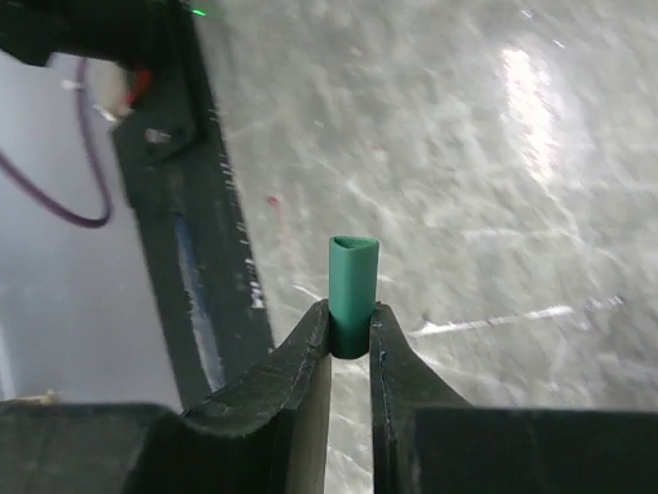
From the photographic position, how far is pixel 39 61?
1.035 feet

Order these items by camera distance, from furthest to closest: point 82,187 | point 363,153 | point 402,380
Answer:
point 82,187
point 363,153
point 402,380

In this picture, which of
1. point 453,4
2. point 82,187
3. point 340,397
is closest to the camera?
point 453,4

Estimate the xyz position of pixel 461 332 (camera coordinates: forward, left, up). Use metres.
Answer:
(0.244, -0.065, -0.042)

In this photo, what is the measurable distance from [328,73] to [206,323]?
0.199 meters

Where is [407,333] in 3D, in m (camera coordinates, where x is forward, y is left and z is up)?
(0.266, -0.041, -0.046)

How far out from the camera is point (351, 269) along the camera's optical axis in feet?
0.417

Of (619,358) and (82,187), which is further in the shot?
(82,187)

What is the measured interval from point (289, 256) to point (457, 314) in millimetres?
116

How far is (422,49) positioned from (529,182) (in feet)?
0.270

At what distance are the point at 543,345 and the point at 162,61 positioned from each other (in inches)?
12.05

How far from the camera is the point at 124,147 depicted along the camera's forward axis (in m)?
0.415

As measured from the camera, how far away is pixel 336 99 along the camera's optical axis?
0.912 ft

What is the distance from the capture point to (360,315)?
132 mm

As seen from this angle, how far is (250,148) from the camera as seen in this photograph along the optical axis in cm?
32.8

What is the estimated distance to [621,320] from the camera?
196mm

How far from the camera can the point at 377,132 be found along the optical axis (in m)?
0.263

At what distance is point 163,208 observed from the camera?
0.391 meters

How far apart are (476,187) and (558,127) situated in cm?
4.4

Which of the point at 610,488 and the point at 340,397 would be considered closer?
the point at 610,488

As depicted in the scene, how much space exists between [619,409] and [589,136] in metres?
0.112

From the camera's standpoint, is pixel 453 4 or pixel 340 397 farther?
pixel 340 397

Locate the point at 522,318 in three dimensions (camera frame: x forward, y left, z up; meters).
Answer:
(0.223, -0.087, -0.032)
